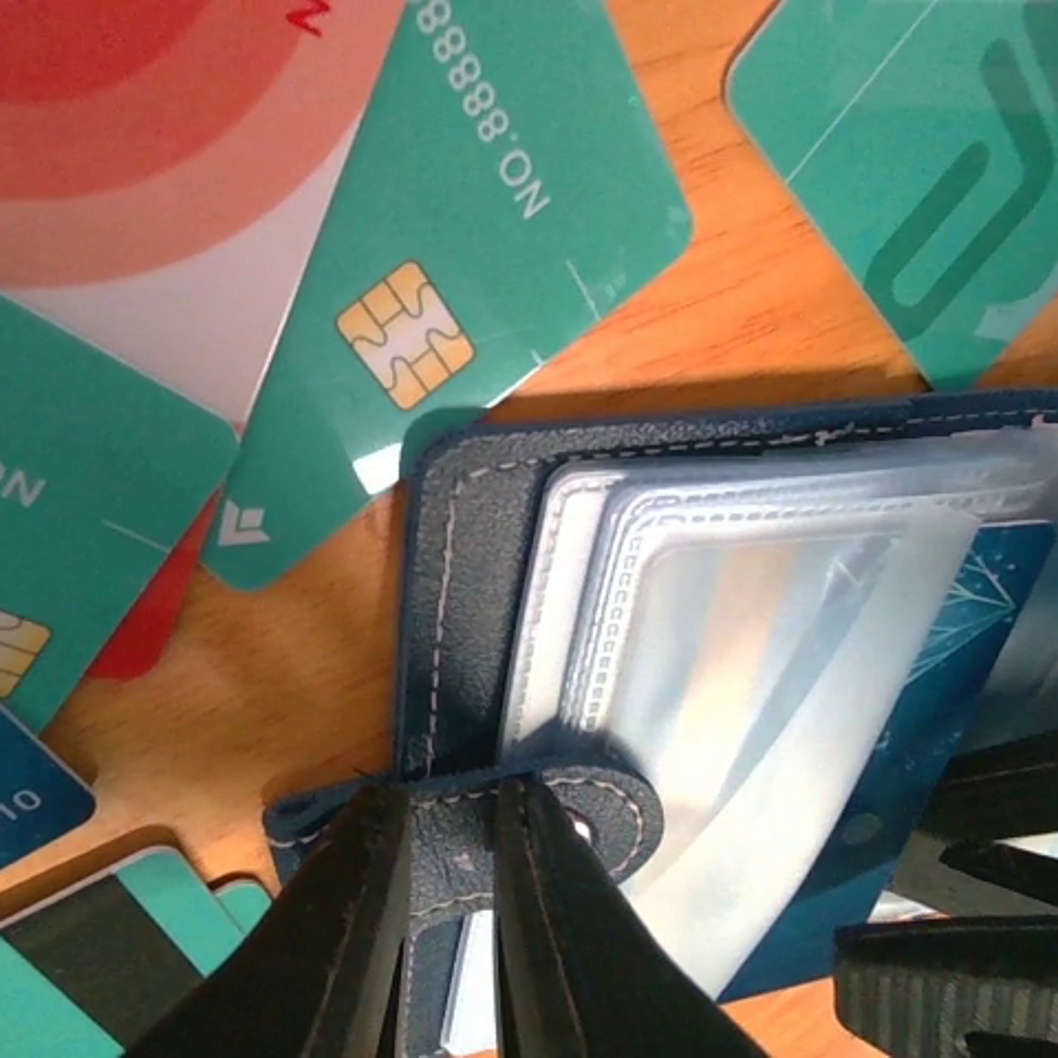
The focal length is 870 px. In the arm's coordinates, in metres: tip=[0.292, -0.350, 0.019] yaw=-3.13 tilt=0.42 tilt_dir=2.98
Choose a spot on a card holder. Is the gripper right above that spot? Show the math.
Card holder: pixel (481, 483)
Spot straight below the gripper: (452, 828)
Error right in the picture ≈ 0.005 m
Error up in the picture ≈ 0.040 m
Picture right, in the arm's axes = (cos(yaw), sin(yaw)) = (cos(-3.13), sin(-3.13)) = (-1.000, -0.012)
Picture up, in the arm's axes = (-sin(yaw), cos(yaw)) = (0.012, -1.000)
Move = error right × picture right + error up × picture up = 0.005 × (-1.000, -0.012) + 0.040 × (0.012, -1.000) = (-0.005, -0.040) m
Target = tip + move = (0.292, -0.350) + (-0.005, -0.040) = (0.287, -0.390) m
Length of the move = √((-0.005)² + (-0.040)²) = 0.040 m
Lined up (within 0.02 m)? 0.040 ≥ 0.02, so no
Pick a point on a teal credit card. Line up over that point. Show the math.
Teal credit card: pixel (510, 199)
Spot straight below the gripper: (452, 828)
Error right in the picture ≈ 0.008 m
Error up in the picture ≈ 0.065 m
Picture right, in the arm's axes = (cos(yaw), sin(yaw)) = (cos(-3.13), sin(-3.13)) = (-1.000, -0.012)
Picture up, in the arm's axes = (-sin(yaw), cos(yaw)) = (0.012, -1.000)
Move = error right × picture right + error up × picture up = 0.008 × (-1.000, -0.012) + 0.065 × (0.012, -1.000) = (-0.007, -0.065) m
Target = tip + move = (0.292, -0.350) + (-0.007, -0.065) = (0.285, -0.415) m
Length of the move = √((-0.007)² + (-0.065)²) = 0.065 m
Lined up before the move (within 0.02 m)? 0.065 ≥ 0.02, so no
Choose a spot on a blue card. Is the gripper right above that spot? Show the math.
Blue card: pixel (931, 717)
Spot straight below the gripper: (452, 828)
Error right in the picture ≈ 0.070 m
Error up in the picture ≈ -0.005 m (as if seen from straight overhead; perspective puts the point's pixel above the landing spot)
Picture right, in the arm's axes = (cos(yaw), sin(yaw)) = (cos(-3.13), sin(-3.13)) = (-1.000, -0.012)
Picture up, in the arm's axes = (-sin(yaw), cos(yaw)) = (0.012, -1.000)
Move = error right × picture right + error up × picture up = 0.070 × (-1.000, -0.012) + (-0.005) × (0.012, -1.000) = (-0.070, 0.004) m
Target = tip + move = (0.292, -0.350) + (-0.070, 0.004) = (0.222, -0.346) m
Length of the move = √((-0.070)² + 0.004²) = 0.070 m
Lined up (within 0.02 m)? 0.070 ≥ 0.02, so no
